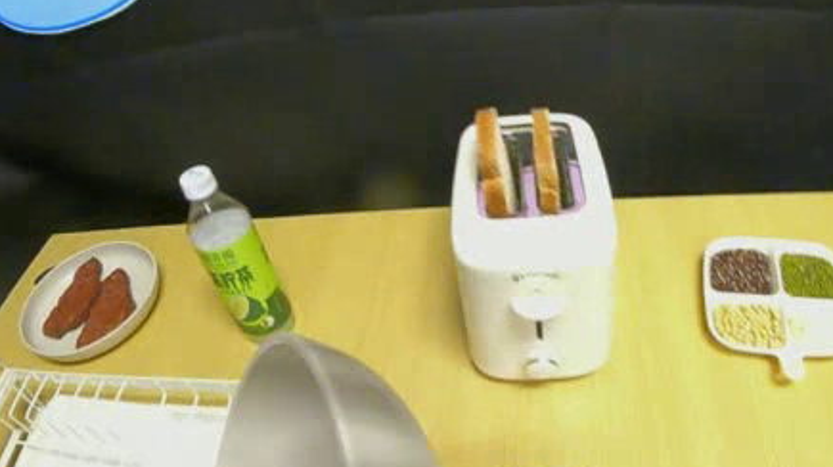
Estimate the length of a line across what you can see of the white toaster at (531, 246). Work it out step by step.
True span ≈ 11.0 cm
Edge pixels: (454, 252), (615, 241)
Span in pixels = sqrt((615 - 454)^2 + (252 - 241)^2) = 161 px
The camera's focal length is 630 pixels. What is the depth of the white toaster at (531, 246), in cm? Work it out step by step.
Depth = focal length * true span / span in pixels = 630 * 11.0 / 161 = 43.0 cm
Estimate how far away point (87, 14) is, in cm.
58.4
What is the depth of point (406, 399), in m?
0.52
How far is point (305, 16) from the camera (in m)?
0.61
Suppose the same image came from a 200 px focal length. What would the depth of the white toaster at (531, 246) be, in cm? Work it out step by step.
Depth = focal length * true span / span in pixels = 200 * 11.0 / 161 = 13.7 cm
